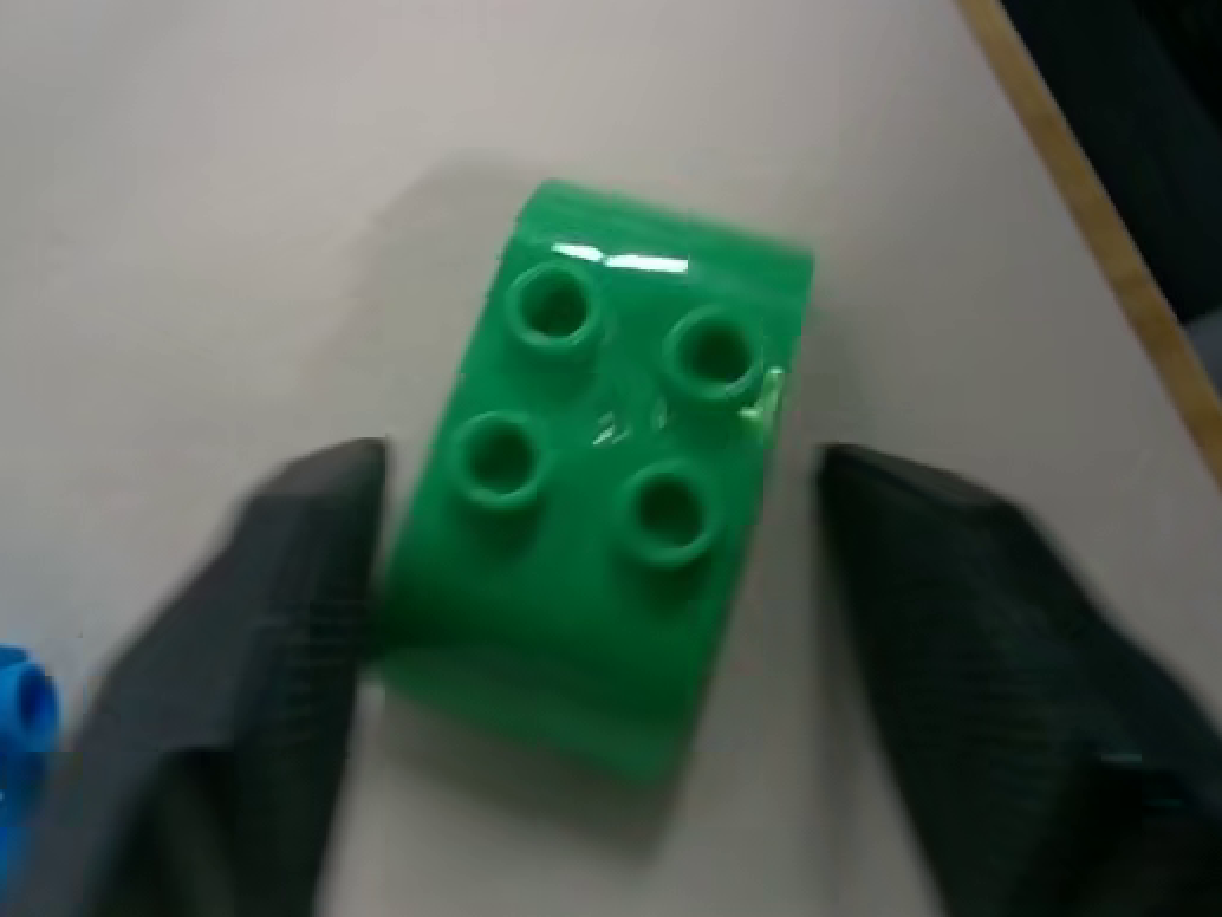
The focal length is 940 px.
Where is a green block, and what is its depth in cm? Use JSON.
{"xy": [566, 566], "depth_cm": 8.2}
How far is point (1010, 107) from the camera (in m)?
0.116
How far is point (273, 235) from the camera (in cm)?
12.0
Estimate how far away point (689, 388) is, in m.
0.084
